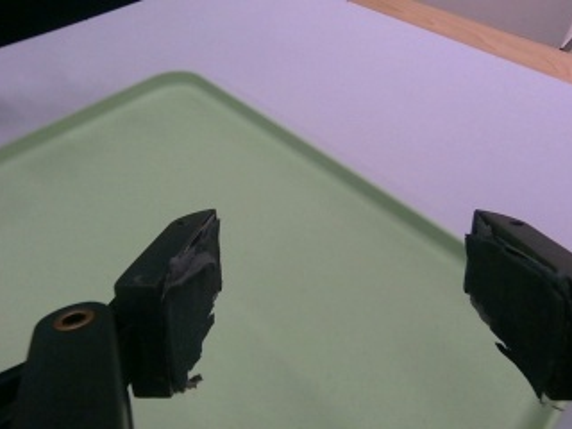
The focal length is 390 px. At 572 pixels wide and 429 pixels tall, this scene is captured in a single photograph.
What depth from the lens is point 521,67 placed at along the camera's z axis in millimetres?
357

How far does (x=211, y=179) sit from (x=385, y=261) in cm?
13.8

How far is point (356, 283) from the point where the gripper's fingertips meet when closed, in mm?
122

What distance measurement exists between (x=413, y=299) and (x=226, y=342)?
0.349 ft

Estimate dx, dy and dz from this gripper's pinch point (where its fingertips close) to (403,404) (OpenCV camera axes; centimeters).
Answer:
(4.0, 8.5, 7.1)

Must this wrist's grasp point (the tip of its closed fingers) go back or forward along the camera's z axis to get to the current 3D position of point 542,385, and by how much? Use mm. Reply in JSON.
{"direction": "back", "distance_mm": 43}

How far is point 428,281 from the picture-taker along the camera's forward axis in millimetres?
221

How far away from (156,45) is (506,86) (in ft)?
1.170

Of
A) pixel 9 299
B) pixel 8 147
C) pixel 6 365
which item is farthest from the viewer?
pixel 8 147

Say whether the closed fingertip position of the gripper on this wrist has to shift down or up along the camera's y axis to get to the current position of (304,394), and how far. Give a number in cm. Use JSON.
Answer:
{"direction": "down", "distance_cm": 8.2}

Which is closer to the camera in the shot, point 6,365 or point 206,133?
point 6,365

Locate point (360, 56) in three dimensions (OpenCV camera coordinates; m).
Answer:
(0.075, -0.160, 0.387)

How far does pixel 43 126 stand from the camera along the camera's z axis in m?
0.326

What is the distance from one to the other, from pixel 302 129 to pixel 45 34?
13.71 inches

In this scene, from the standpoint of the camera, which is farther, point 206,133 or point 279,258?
point 206,133

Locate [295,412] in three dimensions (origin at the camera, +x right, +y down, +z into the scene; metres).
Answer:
(0.005, 0.095, 0.185)

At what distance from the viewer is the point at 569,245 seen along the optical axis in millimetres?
232

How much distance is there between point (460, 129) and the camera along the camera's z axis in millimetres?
307

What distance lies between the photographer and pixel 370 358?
0.198 metres

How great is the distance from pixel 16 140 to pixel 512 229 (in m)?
0.355

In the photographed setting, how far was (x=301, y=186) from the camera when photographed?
0.276m

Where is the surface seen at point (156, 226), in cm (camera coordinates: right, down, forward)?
(-8.6, 0.8, 26.6)

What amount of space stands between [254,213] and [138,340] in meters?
0.196

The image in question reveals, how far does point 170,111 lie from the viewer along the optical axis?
13.57 inches

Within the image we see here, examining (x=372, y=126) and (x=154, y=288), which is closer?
(x=154, y=288)

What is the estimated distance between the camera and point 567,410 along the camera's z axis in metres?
0.177

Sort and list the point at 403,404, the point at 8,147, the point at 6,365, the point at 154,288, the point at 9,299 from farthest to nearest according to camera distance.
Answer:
1. the point at 8,147
2. the point at 9,299
3. the point at 6,365
4. the point at 403,404
5. the point at 154,288
